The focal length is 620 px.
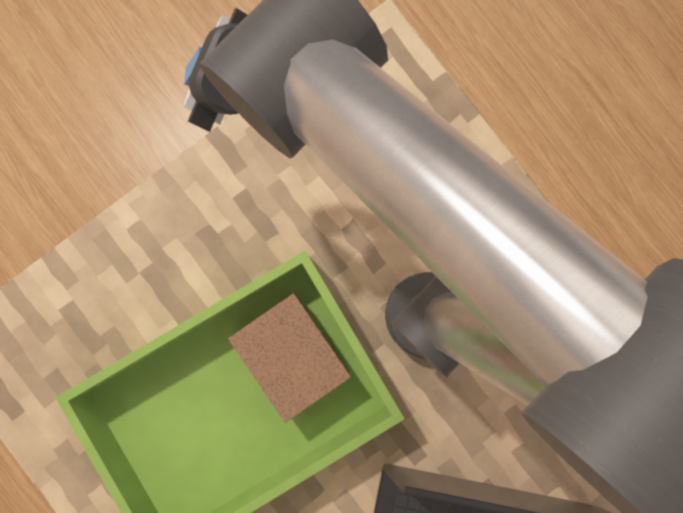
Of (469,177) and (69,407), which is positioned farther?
(69,407)

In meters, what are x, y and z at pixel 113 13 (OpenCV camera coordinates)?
(-0.676, -0.719, 1.829)

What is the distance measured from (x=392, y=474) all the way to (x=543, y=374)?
0.536 metres

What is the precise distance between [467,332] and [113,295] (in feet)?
1.868

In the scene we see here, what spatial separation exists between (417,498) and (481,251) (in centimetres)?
66.0

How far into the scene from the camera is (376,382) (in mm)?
822

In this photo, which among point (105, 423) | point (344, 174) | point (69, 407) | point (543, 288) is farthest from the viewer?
point (105, 423)

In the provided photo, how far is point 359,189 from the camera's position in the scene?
1.246ft

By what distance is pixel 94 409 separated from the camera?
86.9cm

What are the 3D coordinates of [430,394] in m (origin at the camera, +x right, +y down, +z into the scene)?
(0.130, 0.200, 0.898)

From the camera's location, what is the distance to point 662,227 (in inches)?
72.52

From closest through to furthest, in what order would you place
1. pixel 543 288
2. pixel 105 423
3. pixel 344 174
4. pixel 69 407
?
pixel 543 288 → pixel 344 174 → pixel 69 407 → pixel 105 423

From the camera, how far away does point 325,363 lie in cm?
83.3

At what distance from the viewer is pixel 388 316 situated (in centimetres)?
86.8

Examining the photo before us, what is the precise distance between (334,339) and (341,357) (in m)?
0.028

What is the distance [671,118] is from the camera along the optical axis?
6.097ft

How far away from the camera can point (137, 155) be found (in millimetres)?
1811

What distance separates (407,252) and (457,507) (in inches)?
14.53

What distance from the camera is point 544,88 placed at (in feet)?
6.078

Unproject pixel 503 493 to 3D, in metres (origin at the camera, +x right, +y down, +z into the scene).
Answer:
(0.212, 0.310, 0.809)

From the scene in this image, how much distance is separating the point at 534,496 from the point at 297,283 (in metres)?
0.442

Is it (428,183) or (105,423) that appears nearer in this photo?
(428,183)

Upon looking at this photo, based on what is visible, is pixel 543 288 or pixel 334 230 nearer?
pixel 543 288
